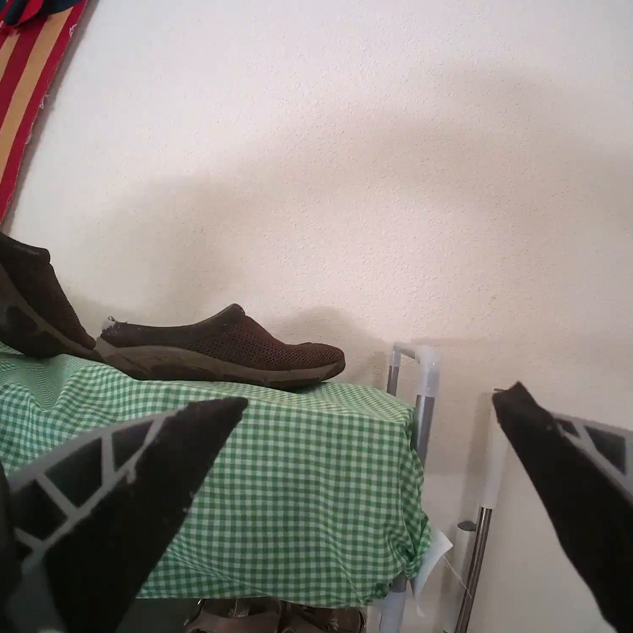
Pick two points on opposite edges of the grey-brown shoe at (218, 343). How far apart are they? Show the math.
True span ≈ 24.9 cm
Endpoints: (100, 335), (342, 352)
Span in pixels = √((342 − 100)² + (352 − 335)²) = 243 px
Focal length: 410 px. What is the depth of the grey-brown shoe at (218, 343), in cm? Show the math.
Depth = focal length × true span / span in pixels = 410 × 24.9 / 243 = 42.0 cm
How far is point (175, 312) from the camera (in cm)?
59.7
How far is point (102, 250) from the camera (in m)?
0.609
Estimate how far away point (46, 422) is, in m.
0.233
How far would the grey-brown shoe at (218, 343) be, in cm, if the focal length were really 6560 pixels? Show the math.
Depth = focal length × true span / span in pixels = 6560 × 24.9 / 243 = 672.2 cm
